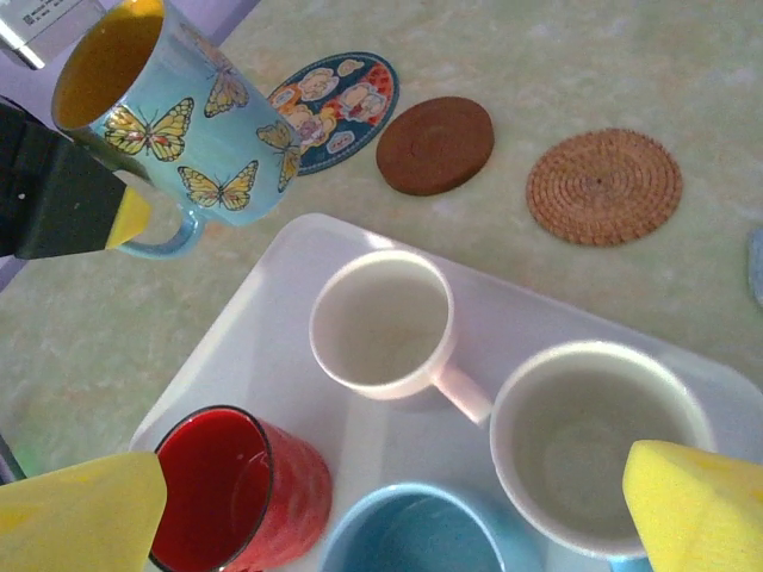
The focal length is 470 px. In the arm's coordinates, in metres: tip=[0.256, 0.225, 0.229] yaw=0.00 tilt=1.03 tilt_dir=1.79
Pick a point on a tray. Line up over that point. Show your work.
Tray: pixel (253, 362)
Spot straight below the gripper: (510, 525)
Gap right in the picture ~ -0.198 m
Gap up in the picture ~ 0.134 m
Picture right, in the arm's axes = (cos(yaw), sin(yaw)) = (cos(0.00), sin(0.00)) = (1.000, 0.000)
Picture up, in the arm's axes = (-sin(yaw), cos(yaw)) = (0.000, 1.000)
Move = gap right * picture right + gap up * picture up = -0.198 * (1.000, 0.000) + 0.134 * (0.000, 1.000) = (-0.198, 0.134) m
Target = tip + move = (0.256, 0.225) + (-0.198, 0.134) = (0.058, 0.359) m
Distance to move = sqrt((-0.198)**2 + 0.134**2) = 0.239 m
Lined up before the move (within 0.02 m)? 0.239 >= 0.02, so no
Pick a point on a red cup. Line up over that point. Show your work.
Red cup: pixel (247, 507)
Spot straight below the gripper: (510, 525)
Gap right in the picture ~ -0.185 m
Gap up in the picture ~ 0.023 m
Picture right, in the arm's axes = (cos(yaw), sin(yaw)) = (cos(0.00), sin(0.00)) = (1.000, 0.000)
Picture up, in the arm's axes = (-sin(yaw), cos(yaw)) = (0.000, 1.000)
Move = gap right * picture right + gap up * picture up = -0.185 * (1.000, 0.000) + 0.023 * (0.000, 1.000) = (-0.185, 0.023) m
Target = tip + move = (0.256, 0.225) + (-0.185, 0.023) = (0.071, 0.248) m
Distance to move = sqrt((-0.185)**2 + 0.023**2) = 0.186 m
Lined up before the move (within 0.02 m)? 0.186 >= 0.02, so no
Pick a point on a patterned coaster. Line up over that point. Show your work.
Patterned coaster: pixel (608, 185)
Spot straight below the gripper: (510, 525)
Gap right in the picture ~ 0.101 m
Gap up in the picture ~ 0.226 m
Picture right, in the arm's axes = (cos(yaw), sin(yaw)) = (cos(0.00), sin(0.00)) = (1.000, 0.000)
Picture up, in the arm's axes = (-sin(yaw), cos(yaw)) = (0.000, 1.000)
Move = gap right * picture right + gap up * picture up = 0.101 * (1.000, 0.000) + 0.226 * (0.000, 1.000) = (0.101, 0.226) m
Target = tip + move = (0.256, 0.225) + (0.101, 0.226) = (0.357, 0.451) m
Distance to move = sqrt(0.101**2 + 0.226**2) = 0.248 m
Lined up before the move (within 0.02 m)? 0.248 >= 0.02, so no
